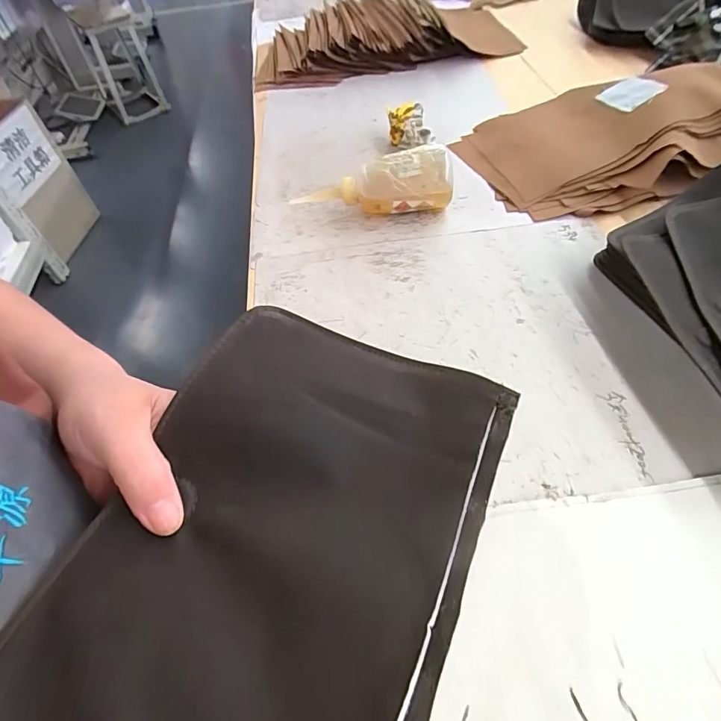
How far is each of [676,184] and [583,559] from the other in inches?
16.47

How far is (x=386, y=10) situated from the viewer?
0.755 metres

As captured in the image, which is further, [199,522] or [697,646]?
[697,646]

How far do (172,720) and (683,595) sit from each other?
0.277m

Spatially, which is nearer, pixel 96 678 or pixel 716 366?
pixel 96 678

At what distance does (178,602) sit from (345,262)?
35.2 centimetres

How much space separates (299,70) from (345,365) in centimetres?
71.0

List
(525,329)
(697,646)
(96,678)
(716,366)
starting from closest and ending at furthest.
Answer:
(96,678) < (697,646) < (716,366) < (525,329)

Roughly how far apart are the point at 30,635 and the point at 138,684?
0.043m

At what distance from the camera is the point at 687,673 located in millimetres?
235

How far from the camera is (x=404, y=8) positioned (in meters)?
0.750

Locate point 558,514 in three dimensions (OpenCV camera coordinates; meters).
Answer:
(0.131, 0.102, 0.288)

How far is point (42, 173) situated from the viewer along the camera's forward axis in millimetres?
1589

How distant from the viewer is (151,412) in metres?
0.205

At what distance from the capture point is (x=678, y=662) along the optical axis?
0.238m

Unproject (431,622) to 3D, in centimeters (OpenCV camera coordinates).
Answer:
(2.6, 9.5, 15.7)

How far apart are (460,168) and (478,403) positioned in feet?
1.407

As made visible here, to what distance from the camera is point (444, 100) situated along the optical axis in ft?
2.645

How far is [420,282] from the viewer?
43.5 cm

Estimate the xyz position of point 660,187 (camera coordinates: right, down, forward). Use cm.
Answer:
(32.1, -18.5, 46.8)

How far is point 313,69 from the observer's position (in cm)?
74.5

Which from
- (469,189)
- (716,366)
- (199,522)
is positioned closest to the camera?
(199,522)

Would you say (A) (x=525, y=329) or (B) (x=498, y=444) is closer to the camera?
(B) (x=498, y=444)
